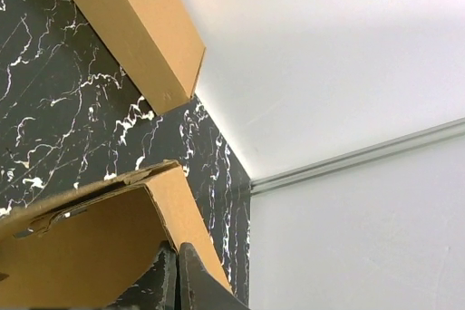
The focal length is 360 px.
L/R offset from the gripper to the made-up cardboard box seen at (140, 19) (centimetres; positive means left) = 4.8
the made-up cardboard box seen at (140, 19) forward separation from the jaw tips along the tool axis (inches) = 15.0
